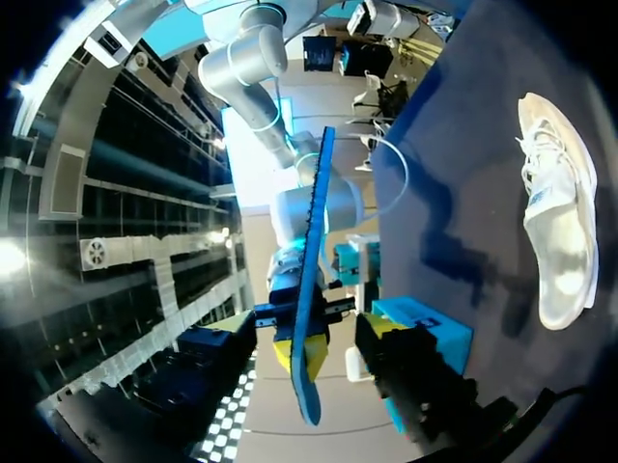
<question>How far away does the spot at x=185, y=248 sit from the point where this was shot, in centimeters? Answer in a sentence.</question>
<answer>The estimated depth of the spot at x=185, y=248 from the camera is 460.1 cm.</answer>
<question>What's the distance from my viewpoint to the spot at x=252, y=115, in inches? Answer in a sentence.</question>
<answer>Looking through the camera, the spot at x=252, y=115 is about 16.2 in away.</answer>
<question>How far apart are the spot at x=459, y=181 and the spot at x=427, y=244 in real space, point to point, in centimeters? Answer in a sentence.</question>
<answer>Going straight from the spot at x=459, y=181 to the spot at x=427, y=244 covers 22.8 cm.</answer>
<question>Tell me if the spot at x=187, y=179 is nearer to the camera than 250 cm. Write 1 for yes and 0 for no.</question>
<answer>0</answer>
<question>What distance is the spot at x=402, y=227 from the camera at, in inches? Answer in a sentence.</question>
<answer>From the lens, the spot at x=402, y=227 is about 27.6 in away.</answer>
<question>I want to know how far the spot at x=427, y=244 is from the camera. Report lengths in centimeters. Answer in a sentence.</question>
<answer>Looking through the camera, the spot at x=427, y=244 is about 53.0 cm away.</answer>
